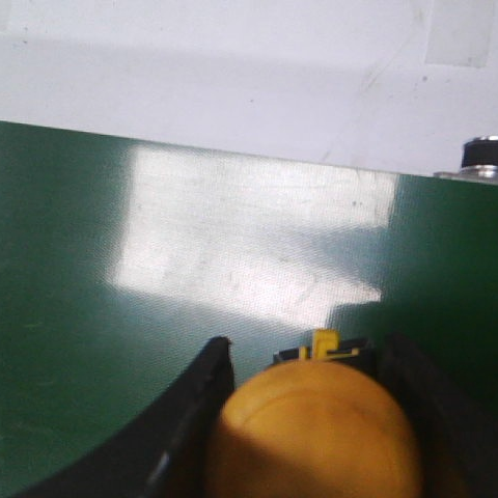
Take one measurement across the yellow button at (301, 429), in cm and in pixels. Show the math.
Physical span ≈ 3.5 cm
Edge pixels: (217, 429), (412, 429)
Span in pixels = 412 - 217 = 195 px
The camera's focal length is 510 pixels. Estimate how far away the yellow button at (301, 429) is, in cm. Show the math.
Distance = focal length × physical span / span in pixels = 510 × 3.5 / 195 = 9.2 cm
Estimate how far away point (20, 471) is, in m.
0.191
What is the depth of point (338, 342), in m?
0.115
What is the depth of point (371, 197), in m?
0.188
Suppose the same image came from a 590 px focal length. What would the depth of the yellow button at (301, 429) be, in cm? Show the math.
Distance = focal length × physical span / span in pixels = 590 × 3.5 / 195 = 10.6 cm
